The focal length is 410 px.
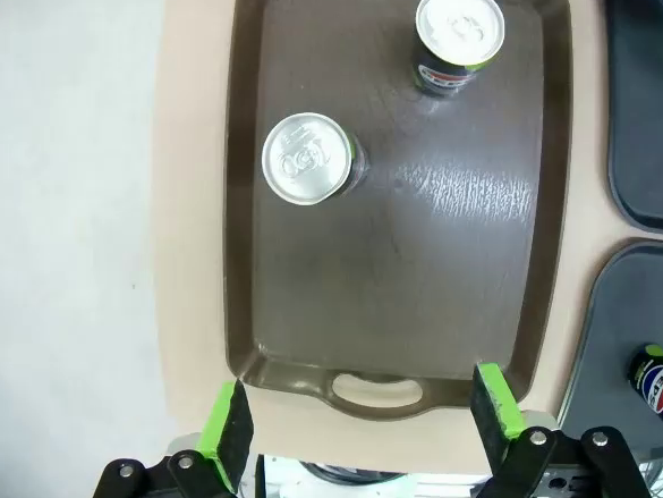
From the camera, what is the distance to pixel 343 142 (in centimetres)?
22.5

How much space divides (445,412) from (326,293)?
0.566ft

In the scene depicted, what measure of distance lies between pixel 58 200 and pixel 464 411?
523 millimetres

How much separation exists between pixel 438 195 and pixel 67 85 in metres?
0.420

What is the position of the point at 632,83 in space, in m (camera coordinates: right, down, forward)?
(0.278, -0.156, 0.285)

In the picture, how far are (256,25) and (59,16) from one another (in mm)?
283

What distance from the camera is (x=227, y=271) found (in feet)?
1.169

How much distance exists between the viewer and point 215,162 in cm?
36.3

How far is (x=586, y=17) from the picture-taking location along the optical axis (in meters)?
0.282

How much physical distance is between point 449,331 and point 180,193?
0.931 ft

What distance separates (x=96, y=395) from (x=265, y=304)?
34.7 cm

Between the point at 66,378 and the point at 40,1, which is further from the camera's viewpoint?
the point at 66,378

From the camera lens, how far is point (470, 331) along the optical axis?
0.356 metres

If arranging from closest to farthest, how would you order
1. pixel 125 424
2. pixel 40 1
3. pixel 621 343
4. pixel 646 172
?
pixel 646 172
pixel 621 343
pixel 40 1
pixel 125 424

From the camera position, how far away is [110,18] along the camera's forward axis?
34.8cm

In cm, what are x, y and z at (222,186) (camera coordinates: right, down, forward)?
(-9.3, -5.3, 34.0)

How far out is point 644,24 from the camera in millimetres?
268

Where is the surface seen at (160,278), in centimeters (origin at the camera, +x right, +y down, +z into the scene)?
(-17.7, 3.0, 40.0)

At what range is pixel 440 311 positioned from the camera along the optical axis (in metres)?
0.357

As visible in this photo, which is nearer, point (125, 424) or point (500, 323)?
point (500, 323)

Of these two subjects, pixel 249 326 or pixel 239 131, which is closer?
pixel 239 131

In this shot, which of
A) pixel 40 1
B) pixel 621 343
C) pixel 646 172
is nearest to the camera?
pixel 646 172

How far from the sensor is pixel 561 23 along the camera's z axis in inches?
10.74
